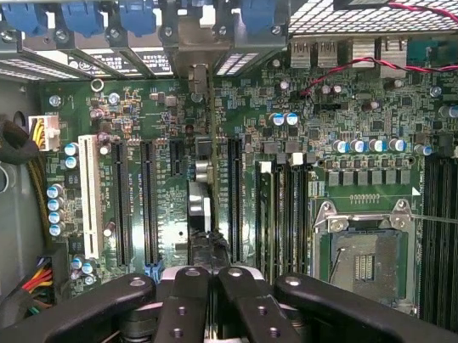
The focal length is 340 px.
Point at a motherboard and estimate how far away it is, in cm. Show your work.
Location: (312, 185)
Edges: (47, 164), (431, 186)
Apparent size = sqrt((431 - 47)^2 + (186 - 164)^2) = 385 px
Actual size ≈ 28.0 cm
Distance from the camera = focal length * actual size / apparent size = 340 * 28.0 / 385 = 24.7 cm
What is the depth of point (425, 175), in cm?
24.1
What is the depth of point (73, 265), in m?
0.240
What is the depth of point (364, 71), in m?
0.224
